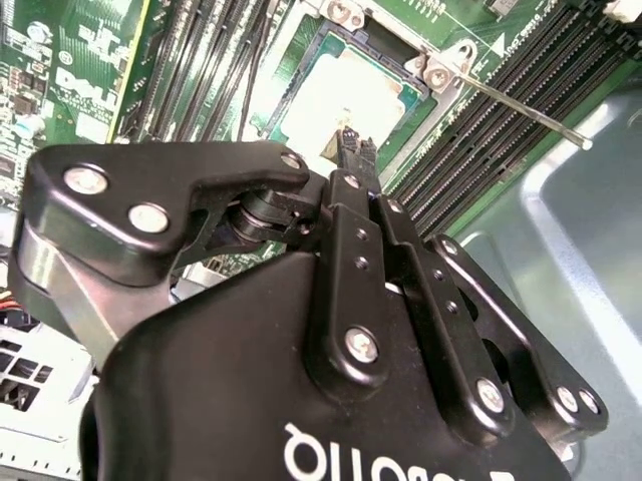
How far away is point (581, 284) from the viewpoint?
0.475 ft

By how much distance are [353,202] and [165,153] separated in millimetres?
56

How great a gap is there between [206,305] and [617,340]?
5.13 inches

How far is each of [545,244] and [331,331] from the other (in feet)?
0.445

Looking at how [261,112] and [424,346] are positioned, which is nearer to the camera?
[424,346]

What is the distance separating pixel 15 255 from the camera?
76 mm

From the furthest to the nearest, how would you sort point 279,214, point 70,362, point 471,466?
point 70,362, point 279,214, point 471,466

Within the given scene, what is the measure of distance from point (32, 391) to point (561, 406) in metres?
0.259

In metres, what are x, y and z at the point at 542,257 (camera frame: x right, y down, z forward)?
(0.093, 0.008, 0.164)

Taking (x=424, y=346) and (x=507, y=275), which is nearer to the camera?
(x=424, y=346)

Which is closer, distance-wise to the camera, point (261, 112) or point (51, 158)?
point (51, 158)

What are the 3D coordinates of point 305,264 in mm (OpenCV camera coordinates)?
(-3, 6, 90)

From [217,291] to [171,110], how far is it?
12.9 cm

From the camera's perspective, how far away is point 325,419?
6.2 cm

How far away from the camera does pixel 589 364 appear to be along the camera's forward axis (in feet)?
0.424

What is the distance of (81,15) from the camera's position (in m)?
0.153

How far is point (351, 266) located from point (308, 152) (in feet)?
0.339

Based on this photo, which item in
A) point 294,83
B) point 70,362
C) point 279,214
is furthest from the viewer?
point 70,362

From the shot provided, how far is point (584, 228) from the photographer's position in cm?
15.5

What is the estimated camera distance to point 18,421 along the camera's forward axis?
8.38 inches

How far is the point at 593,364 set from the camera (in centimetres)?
12.8

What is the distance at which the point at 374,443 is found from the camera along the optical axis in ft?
0.205

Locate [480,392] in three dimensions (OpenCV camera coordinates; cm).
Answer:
(3.0, 2.8, 7.3)
